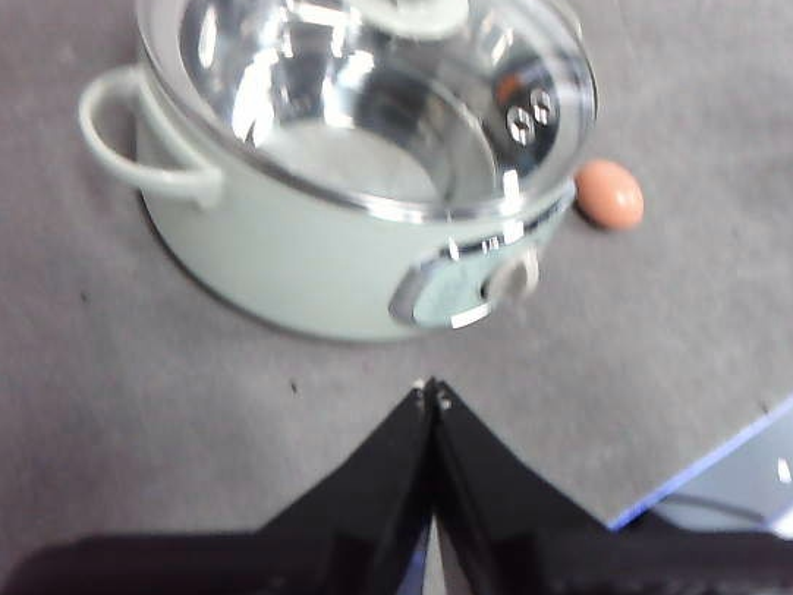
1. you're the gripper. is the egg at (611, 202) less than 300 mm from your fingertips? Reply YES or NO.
NO
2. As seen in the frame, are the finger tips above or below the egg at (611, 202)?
below
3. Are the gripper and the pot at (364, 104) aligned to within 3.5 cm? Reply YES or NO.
NO
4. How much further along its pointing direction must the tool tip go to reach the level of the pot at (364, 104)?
0.369 m
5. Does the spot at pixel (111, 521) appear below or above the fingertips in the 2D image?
below
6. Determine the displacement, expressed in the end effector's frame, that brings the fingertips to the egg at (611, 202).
0.136 m right, 0.056 m down, 0.373 m forward
